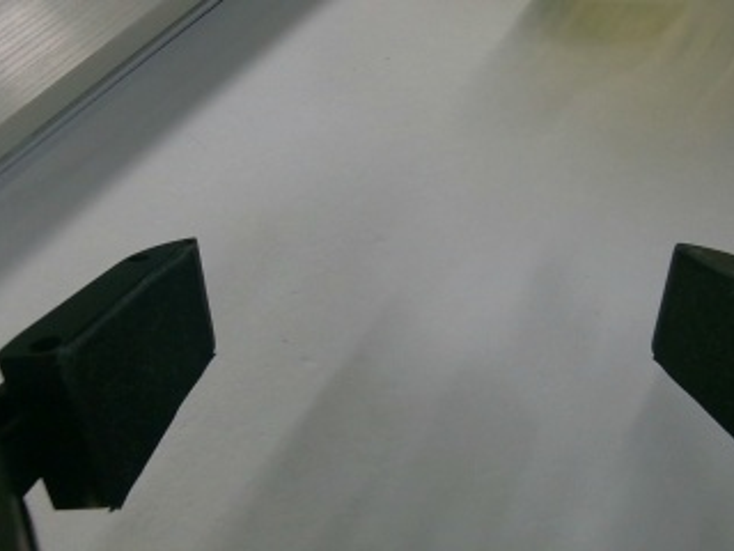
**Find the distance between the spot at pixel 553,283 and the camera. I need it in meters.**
approximately 0.139 m

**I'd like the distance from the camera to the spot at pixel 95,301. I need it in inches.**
approximately 3.1 in

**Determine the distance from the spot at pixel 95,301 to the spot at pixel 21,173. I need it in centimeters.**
approximately 15.0 cm

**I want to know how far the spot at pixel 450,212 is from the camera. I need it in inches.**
approximately 6.1 in

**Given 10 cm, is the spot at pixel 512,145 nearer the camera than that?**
no

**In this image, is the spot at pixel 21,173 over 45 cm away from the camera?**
no

